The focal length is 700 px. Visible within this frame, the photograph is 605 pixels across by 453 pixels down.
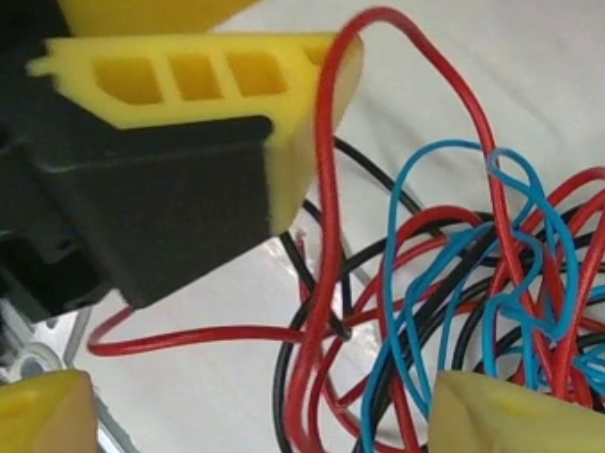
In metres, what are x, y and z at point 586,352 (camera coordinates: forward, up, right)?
(0.204, -0.034, 0.078)

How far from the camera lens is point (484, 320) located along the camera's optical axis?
8.11 inches

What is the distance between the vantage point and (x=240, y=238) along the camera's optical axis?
0.439 feet

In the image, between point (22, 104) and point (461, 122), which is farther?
point (461, 122)

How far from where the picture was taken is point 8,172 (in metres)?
0.101

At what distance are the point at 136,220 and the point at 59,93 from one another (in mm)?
24

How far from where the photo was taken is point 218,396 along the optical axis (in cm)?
26.9

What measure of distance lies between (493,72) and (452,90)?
1.3 cm

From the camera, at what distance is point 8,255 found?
12.3 cm

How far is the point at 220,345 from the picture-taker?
0.266 m

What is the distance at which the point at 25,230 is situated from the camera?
0.373 feet

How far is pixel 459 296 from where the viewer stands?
0.695ft

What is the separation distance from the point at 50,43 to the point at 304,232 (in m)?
0.146

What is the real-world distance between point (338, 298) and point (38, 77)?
15.3 cm

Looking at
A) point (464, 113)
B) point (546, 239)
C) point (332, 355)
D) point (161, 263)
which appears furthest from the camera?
point (332, 355)

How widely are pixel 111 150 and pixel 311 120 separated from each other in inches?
1.41

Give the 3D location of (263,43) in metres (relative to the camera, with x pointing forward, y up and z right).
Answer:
(0.123, 0.033, -0.007)

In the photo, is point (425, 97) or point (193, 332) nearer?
point (425, 97)

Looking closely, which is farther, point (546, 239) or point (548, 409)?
point (546, 239)

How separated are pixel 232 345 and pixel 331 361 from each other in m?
0.040

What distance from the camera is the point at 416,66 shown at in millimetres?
221

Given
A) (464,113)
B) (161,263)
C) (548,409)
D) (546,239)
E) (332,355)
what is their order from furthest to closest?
(332,355)
(464,113)
(546,239)
(161,263)
(548,409)

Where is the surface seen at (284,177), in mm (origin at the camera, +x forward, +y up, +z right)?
(122, 9, -3)
